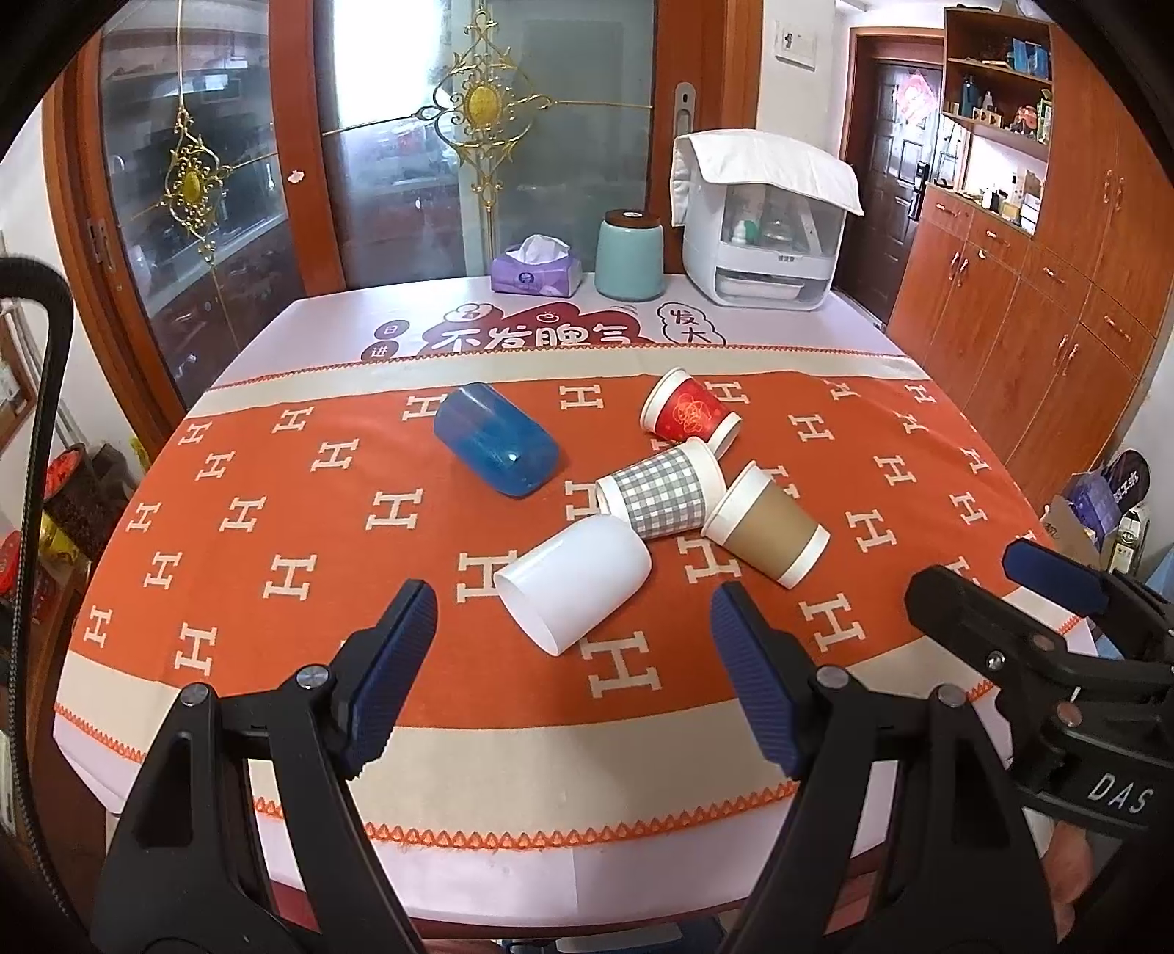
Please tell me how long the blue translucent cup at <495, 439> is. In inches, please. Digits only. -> 4.8
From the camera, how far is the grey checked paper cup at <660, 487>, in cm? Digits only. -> 32.5
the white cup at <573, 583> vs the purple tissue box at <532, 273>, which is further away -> purple tissue box
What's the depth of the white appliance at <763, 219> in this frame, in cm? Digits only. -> 61.7
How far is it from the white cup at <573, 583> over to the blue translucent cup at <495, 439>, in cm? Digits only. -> 15.1
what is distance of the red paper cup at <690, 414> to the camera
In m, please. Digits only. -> 0.400
